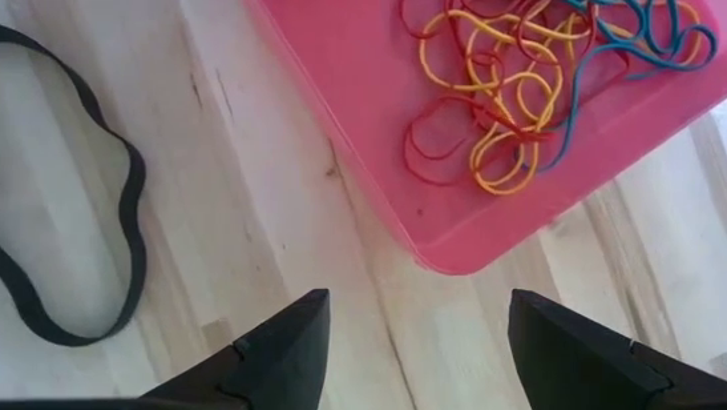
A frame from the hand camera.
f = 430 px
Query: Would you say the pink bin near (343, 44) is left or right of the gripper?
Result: left
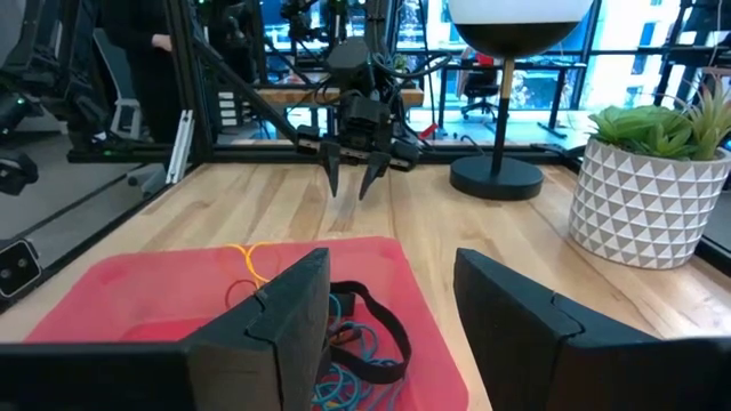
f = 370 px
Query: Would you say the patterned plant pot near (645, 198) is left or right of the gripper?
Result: right
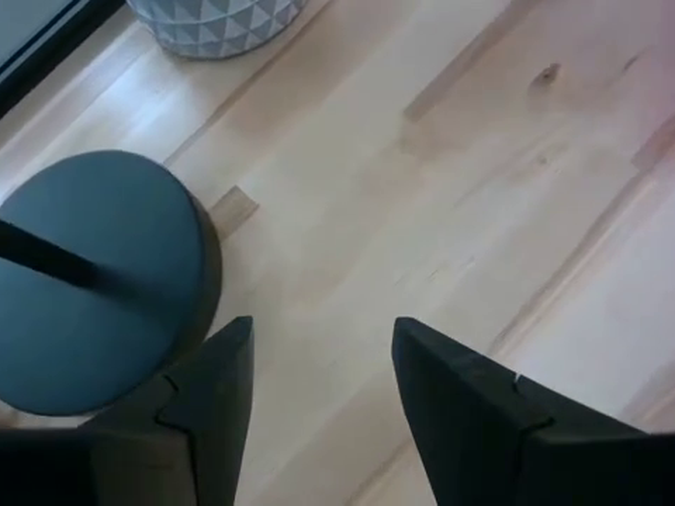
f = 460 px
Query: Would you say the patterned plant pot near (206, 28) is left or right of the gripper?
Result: left
